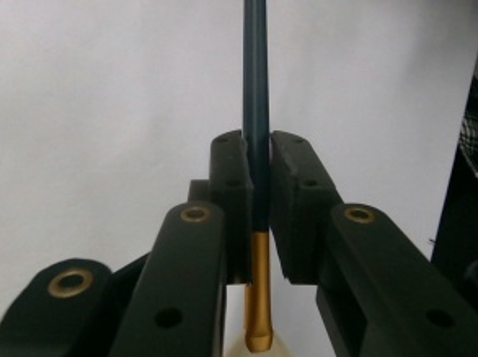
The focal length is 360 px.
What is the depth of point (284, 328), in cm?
16.7
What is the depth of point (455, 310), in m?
0.06
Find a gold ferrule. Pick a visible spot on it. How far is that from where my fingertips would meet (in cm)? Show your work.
Where the fingertips would meet: at (252, 180), depth ≈ 10.8 cm
Gold ferrule: at (256, 308), depth ≈ 10.0 cm
Forward = object depth - fingertip depth = 10.0 - 10.8 = -0.8 cm
Right of the fingertips ≈ 0.1 cm
Down from the fingertips ≈ 3.7 cm
Total distance = √(forward² + right² + down²) = √((-0.8)² + 0.1² + 3.7²) = 3.8 cm
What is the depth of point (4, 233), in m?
0.17
